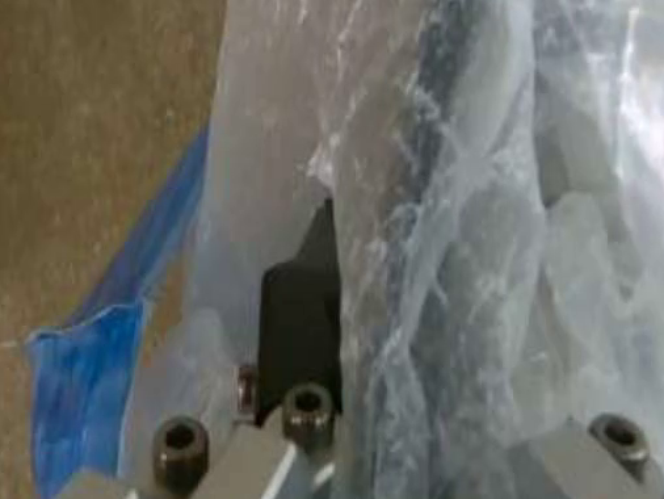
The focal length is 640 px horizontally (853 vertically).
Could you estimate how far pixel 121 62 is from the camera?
539 millimetres

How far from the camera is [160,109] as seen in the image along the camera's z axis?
0.532 m

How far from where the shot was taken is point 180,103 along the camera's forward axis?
535mm

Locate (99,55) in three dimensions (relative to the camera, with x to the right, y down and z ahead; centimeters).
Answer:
(-20.1, -12.5, 53.9)

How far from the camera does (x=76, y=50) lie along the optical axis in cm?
53.7

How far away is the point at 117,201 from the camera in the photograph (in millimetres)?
504

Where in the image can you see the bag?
(660, 120)

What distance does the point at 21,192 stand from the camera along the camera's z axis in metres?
0.496

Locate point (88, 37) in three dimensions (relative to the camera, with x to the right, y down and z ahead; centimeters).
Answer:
(-21.2, -13.8, 54.2)

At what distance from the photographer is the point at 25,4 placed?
542 mm

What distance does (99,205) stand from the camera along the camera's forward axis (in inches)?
19.76
